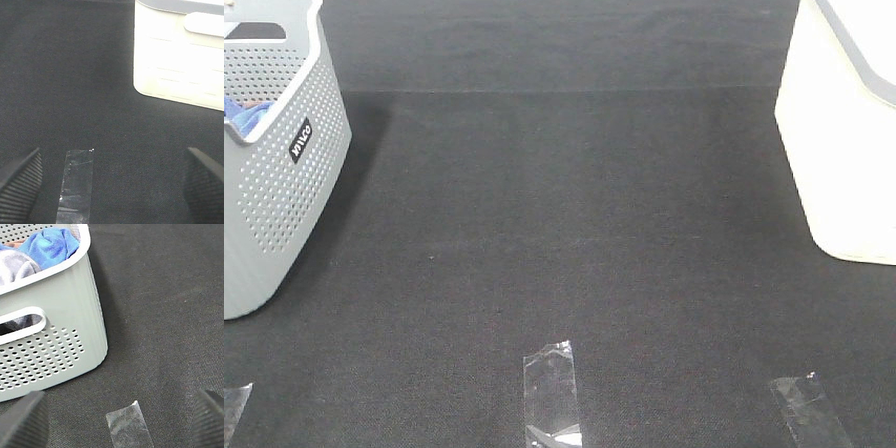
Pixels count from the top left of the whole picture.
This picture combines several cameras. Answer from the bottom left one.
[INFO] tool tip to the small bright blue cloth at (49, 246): 0.440 m
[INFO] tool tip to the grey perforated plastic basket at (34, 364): 0.280 m
